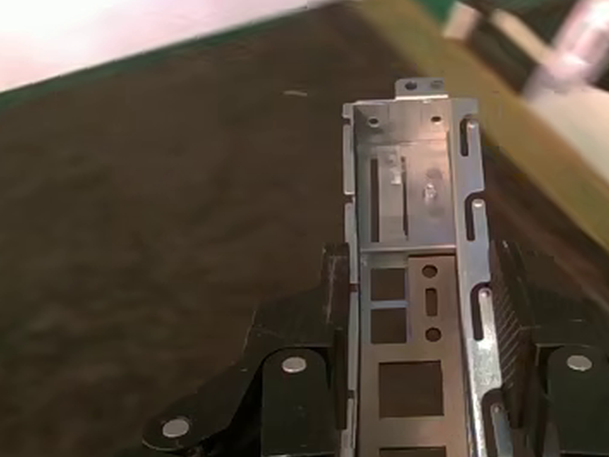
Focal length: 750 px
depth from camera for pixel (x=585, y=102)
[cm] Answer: Around 49.5cm.
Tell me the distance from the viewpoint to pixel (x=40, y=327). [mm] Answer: Around 308mm.
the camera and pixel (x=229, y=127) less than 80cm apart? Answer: Yes.
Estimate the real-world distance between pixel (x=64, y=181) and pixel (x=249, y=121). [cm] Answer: Around 9.8cm.
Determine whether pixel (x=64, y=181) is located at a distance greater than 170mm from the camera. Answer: Yes.
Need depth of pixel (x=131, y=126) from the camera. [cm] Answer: Around 37.9cm.
